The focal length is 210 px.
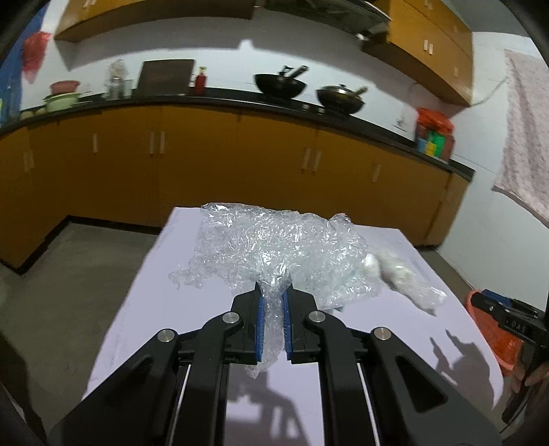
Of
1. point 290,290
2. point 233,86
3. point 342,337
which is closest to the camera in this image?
point 342,337

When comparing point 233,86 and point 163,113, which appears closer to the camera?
point 163,113

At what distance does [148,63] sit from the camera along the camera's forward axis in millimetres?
967

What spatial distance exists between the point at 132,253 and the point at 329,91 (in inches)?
56.53

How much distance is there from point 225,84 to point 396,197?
1.369m

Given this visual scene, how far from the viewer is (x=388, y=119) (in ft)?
4.799

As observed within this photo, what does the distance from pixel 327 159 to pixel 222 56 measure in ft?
3.409

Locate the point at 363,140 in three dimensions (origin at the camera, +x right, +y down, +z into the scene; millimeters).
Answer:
(471, -432, 986)

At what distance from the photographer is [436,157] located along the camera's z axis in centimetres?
142.5

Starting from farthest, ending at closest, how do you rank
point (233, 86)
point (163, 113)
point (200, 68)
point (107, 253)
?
point (233, 86) > point (200, 68) > point (107, 253) > point (163, 113)

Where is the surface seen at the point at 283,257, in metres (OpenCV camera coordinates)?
(0.006, 0.020, 0.119)

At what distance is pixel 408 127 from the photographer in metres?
1.507

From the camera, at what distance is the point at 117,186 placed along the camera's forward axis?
0.903 m

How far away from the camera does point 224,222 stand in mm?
130

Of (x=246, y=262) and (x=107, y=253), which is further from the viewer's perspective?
(x=107, y=253)

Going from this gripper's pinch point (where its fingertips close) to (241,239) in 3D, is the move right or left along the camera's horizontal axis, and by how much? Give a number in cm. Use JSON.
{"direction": "left", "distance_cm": 1.9}

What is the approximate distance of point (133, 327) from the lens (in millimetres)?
171

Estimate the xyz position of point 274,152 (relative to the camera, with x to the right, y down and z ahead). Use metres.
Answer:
(0.002, -0.332, 0.966)

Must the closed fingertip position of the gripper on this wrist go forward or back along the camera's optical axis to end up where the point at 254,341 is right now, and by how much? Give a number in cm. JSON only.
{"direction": "back", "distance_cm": 6.5}

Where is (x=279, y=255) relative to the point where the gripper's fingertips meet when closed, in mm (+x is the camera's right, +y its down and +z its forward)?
(3, -16, -11)

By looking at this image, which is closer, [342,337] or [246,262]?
[342,337]

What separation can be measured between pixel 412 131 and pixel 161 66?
2.147 meters

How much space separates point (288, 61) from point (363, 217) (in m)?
1.194

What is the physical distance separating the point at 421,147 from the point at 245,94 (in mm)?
1496

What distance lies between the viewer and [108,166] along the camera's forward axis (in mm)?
840

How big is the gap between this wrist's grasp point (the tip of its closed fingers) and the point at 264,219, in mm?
37

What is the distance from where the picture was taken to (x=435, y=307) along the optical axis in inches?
10.87
